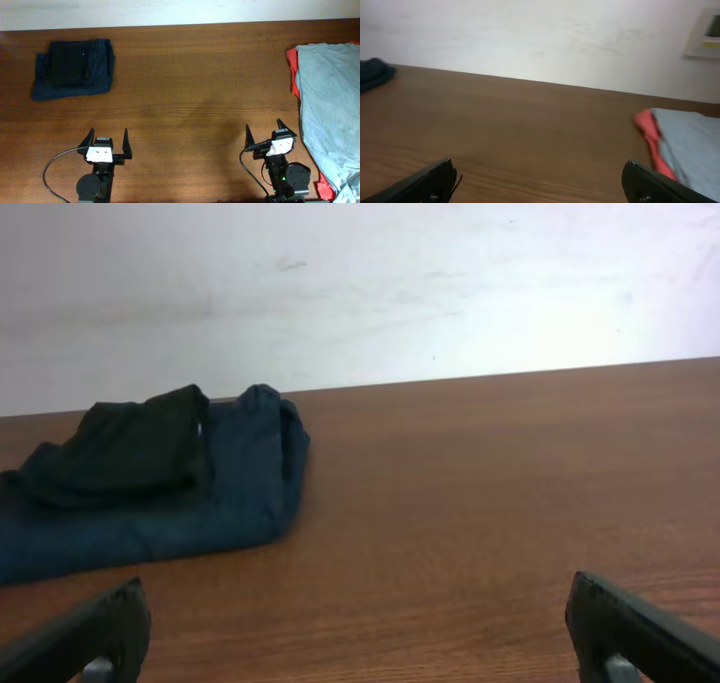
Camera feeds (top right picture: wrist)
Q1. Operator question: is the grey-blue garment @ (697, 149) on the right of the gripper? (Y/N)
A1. Y

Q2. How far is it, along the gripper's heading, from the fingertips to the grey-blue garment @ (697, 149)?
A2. approximately 20.0 cm

